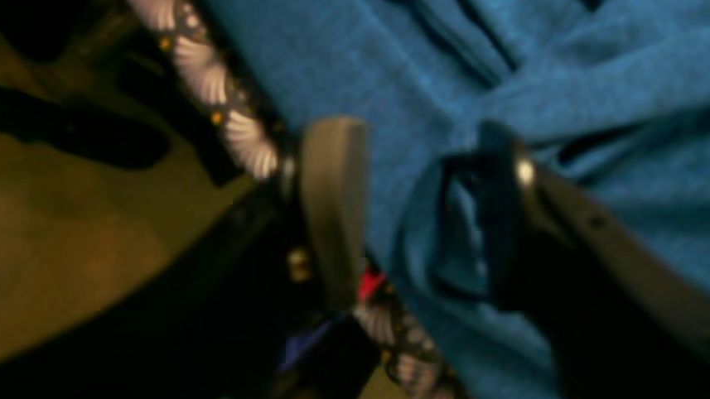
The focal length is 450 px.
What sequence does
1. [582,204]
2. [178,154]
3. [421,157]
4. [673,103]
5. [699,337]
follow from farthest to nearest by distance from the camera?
1. [178,154]
2. [421,157]
3. [673,103]
4. [582,204]
5. [699,337]

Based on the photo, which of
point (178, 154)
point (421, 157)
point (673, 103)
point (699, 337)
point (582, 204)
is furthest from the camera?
point (178, 154)

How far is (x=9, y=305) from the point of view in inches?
44.92

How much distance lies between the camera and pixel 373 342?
0.19 meters

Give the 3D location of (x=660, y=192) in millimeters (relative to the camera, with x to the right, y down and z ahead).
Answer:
(91, -2, 124)

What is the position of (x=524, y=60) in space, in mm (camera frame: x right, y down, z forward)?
(60, -50, 154)

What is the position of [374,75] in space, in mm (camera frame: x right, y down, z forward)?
(7, -44, 159)

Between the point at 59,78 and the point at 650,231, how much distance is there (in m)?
1.25

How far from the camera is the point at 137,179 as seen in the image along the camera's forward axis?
3.532ft

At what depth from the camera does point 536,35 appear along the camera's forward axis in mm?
156

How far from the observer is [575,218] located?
72 mm

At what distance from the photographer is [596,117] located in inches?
4.87

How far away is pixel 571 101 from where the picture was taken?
0.13 metres

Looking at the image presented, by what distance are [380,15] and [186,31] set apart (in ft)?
0.27

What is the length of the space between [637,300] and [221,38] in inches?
7.09

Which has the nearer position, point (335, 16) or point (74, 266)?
point (335, 16)

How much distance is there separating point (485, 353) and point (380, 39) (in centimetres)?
11.3

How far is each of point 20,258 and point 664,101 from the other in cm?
132.5

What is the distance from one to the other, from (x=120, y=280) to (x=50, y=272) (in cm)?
17.1

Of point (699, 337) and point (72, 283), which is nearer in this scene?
point (699, 337)

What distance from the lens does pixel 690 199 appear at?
0.399 ft

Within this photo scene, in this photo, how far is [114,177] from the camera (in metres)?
1.09

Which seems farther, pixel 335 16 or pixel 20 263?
pixel 20 263
